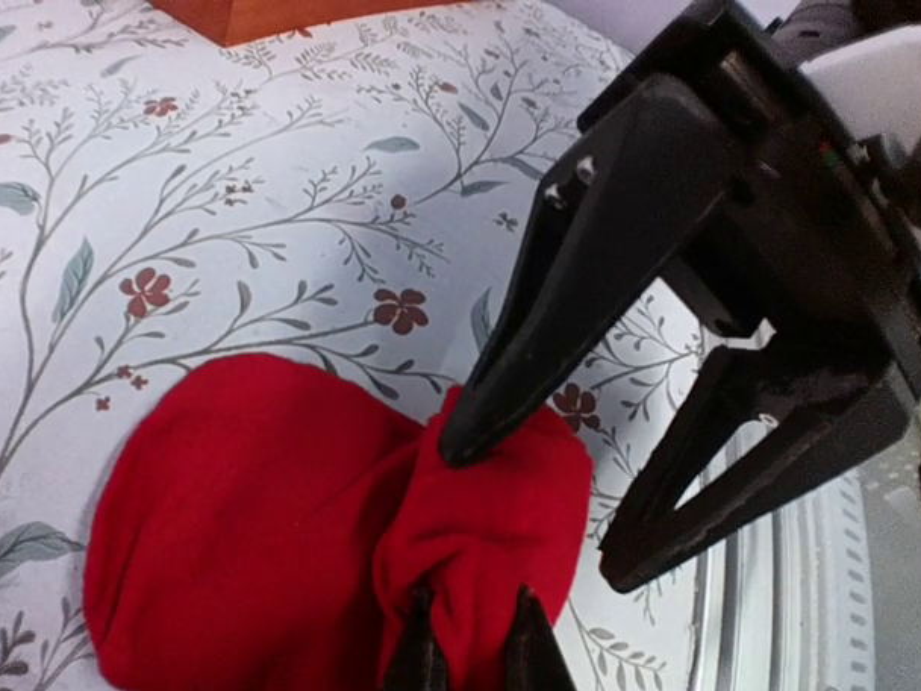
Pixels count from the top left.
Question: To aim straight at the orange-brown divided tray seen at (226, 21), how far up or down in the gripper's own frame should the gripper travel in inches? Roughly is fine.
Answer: Up by 6 in.

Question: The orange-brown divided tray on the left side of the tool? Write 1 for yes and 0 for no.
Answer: 1

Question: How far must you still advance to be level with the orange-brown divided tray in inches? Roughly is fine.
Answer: Approx. 6 in.

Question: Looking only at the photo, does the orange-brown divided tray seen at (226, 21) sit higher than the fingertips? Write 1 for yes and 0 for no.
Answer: 1.

